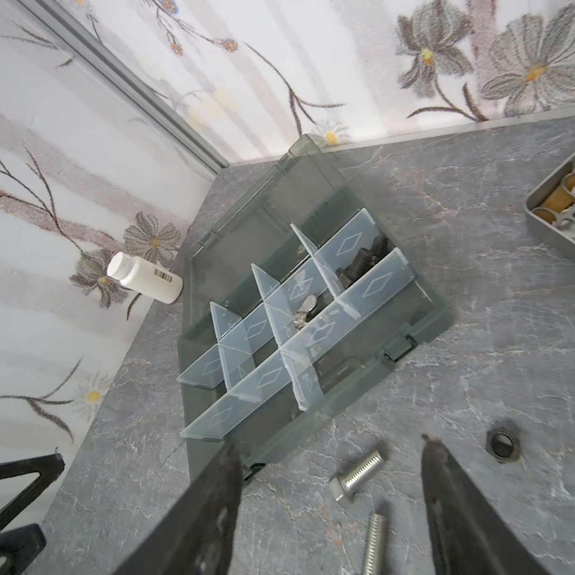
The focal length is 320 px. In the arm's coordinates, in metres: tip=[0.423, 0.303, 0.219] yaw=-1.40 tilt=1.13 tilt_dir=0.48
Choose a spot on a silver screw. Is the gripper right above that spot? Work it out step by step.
Silver screw: at (373, 547)
Spot straight below the gripper: (478, 483)
Gap right in the picture ~ -0.083 m
Gap up in the picture ~ -0.038 m
Picture right, in the arm's axes = (cos(yaw), sin(yaw)) = (cos(-1.40), sin(-1.40)) = (0.170, -0.985)
Picture up, in the arm's axes = (-sin(yaw), cos(yaw)) = (0.985, 0.170)
Move = gap right * picture right + gap up * picture up = -0.083 * (0.170, -0.985) + (-0.038) * (0.985, 0.170) = (-0.052, 0.075) m
Target = tip + move = (0.423, 0.303) + (-0.052, 0.075) = (0.371, 0.378) m
Distance to move = sqrt((-0.052)**2 + 0.075**2) = 0.091 m
Lined up (within 0.02 m)? 0.091 >= 0.02, so no
